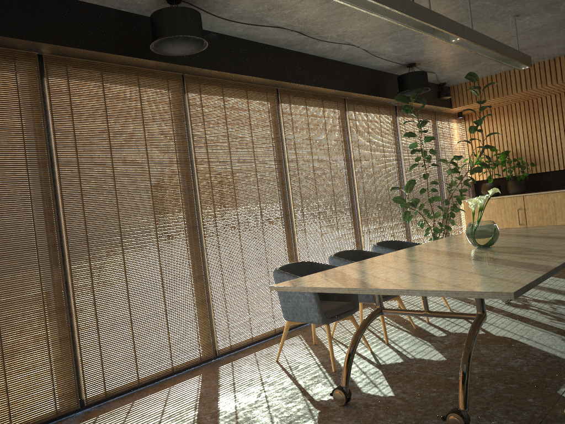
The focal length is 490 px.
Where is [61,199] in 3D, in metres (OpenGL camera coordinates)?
(-1.89, 0.11, -4.19)

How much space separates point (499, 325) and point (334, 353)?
183 centimetres

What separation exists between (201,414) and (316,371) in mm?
1156

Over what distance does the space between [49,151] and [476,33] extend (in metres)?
4.12

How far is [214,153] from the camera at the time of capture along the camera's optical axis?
5.44 meters

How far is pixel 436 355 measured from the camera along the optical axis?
4.51 metres

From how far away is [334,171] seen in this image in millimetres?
6993

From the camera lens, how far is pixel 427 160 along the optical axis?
26.7ft

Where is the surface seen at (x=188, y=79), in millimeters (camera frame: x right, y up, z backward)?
(-1013, 1429, -5268)

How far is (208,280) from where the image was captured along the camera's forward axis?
524cm

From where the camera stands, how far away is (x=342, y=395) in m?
3.62

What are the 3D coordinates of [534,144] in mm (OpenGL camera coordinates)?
(4927, 1319, -9551)

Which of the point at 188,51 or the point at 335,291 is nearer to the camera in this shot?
the point at 335,291

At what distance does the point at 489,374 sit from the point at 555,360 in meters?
0.61

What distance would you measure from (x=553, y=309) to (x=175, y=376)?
4278 millimetres

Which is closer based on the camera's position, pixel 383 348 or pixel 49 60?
pixel 49 60

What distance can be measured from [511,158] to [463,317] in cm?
742

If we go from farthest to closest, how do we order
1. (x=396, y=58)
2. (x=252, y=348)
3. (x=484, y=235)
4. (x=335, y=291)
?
(x=396, y=58) > (x=252, y=348) > (x=484, y=235) > (x=335, y=291)

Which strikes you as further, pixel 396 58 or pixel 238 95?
pixel 396 58

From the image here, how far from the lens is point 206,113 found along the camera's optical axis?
5418 millimetres

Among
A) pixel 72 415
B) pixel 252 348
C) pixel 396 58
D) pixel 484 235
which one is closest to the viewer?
pixel 72 415

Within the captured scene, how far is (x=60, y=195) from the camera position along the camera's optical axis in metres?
4.19

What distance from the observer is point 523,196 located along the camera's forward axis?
9196 mm
